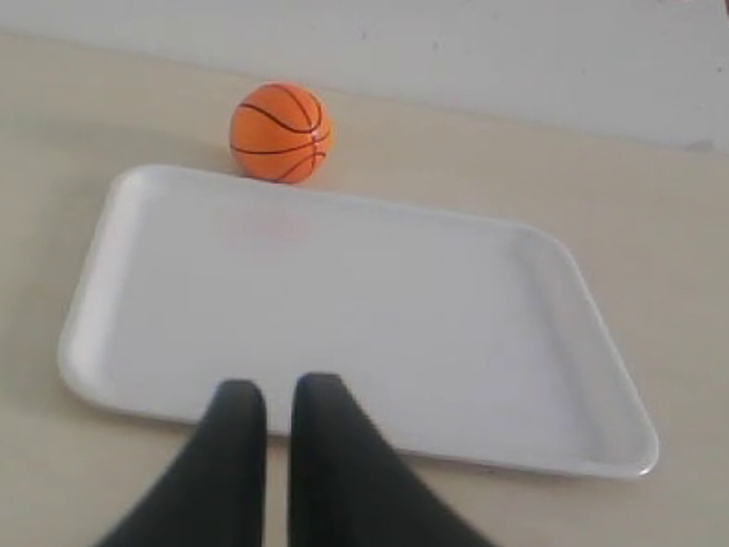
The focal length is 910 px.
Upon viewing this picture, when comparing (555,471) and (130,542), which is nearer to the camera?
(130,542)

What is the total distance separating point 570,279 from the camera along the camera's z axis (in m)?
0.522

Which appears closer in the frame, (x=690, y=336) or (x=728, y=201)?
(x=690, y=336)

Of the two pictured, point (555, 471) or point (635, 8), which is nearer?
point (555, 471)

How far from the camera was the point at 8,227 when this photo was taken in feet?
1.479

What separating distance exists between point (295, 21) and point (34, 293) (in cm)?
32.3

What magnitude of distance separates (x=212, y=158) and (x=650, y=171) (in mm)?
323

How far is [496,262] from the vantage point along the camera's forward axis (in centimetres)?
52.5

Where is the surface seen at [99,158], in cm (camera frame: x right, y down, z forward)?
(-15.6, -6.8, 52.6)

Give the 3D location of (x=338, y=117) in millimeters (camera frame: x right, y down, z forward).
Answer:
(-18, -111, 646)

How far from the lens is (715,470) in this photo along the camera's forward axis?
42.4 cm

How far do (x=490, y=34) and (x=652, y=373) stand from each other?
0.296 metres

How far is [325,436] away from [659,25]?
63.5 centimetres

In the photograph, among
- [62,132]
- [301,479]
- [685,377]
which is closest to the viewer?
[301,479]

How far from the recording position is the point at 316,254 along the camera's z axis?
1.609 feet

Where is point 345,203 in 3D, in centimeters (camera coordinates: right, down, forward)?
(-1.1, -4.2, 53.7)

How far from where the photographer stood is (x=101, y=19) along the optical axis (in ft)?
2.116

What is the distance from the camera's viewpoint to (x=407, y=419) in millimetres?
402

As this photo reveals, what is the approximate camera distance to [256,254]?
1.567 feet

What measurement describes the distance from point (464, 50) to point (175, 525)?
0.626 meters

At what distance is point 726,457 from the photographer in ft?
1.421

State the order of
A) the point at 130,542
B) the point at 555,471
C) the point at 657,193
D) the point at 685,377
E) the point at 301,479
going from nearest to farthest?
the point at 130,542, the point at 301,479, the point at 555,471, the point at 685,377, the point at 657,193

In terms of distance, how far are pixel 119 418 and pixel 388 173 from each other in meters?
0.283
